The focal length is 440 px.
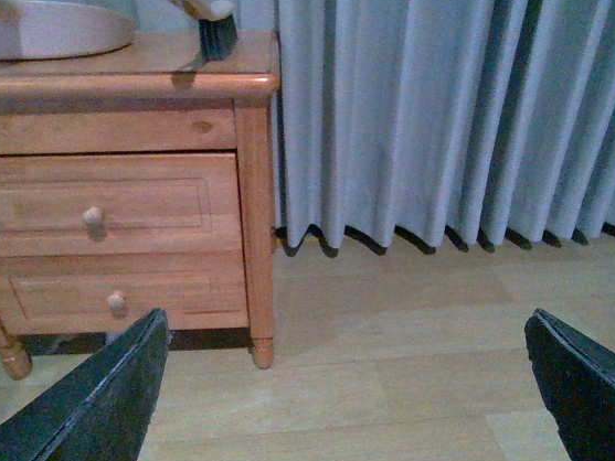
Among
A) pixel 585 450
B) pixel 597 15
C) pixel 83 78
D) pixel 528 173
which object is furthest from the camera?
pixel 528 173

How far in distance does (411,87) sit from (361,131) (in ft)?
0.41

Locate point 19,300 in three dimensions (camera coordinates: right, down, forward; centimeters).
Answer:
(-42.8, 10.4, 64.8)

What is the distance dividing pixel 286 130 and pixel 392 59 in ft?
0.79

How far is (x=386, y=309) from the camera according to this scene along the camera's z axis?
0.94 m

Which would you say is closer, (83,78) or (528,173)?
(83,78)

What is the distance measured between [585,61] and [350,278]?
0.64 meters

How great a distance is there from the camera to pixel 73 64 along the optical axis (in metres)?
0.54

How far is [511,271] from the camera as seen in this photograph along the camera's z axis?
1048 millimetres

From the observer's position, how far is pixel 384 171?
91.5cm

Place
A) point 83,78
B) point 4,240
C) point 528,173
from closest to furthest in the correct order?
point 83,78, point 4,240, point 528,173

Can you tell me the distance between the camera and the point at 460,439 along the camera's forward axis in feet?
2.21

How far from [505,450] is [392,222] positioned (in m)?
0.48

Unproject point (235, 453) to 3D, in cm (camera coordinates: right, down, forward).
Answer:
(-10.6, 32.9, 64.5)

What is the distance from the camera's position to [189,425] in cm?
68.4

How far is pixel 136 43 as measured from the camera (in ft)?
2.21

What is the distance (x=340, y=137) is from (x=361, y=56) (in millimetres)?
155

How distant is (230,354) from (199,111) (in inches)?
18.59

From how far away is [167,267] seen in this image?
63.4 cm

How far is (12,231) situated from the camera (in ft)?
1.94

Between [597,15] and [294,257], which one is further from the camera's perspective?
[294,257]

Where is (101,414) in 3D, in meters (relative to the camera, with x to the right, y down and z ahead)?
(-0.035, 0.031, 0.075)

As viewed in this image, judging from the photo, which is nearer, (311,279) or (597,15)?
(597,15)
